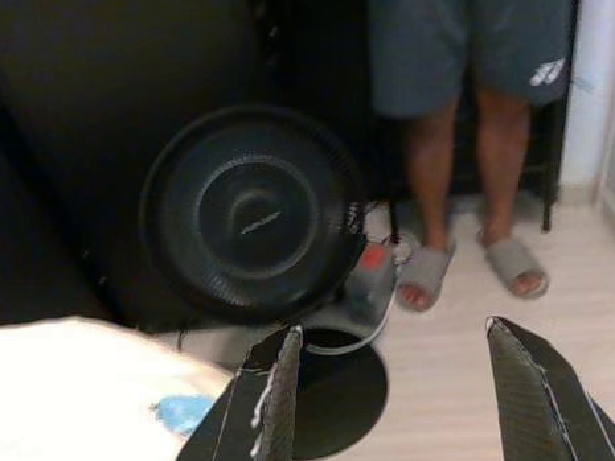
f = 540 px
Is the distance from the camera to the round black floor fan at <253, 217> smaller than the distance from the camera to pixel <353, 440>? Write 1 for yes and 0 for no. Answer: 1
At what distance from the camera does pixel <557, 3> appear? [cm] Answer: Looks like 91.3 cm.
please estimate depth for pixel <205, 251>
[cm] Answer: Its depth is about 82.7 cm.
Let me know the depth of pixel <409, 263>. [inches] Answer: Maybe 51.1 in.
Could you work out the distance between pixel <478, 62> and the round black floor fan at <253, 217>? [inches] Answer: roughly 21.0 in
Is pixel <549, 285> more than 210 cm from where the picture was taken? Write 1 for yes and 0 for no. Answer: 0
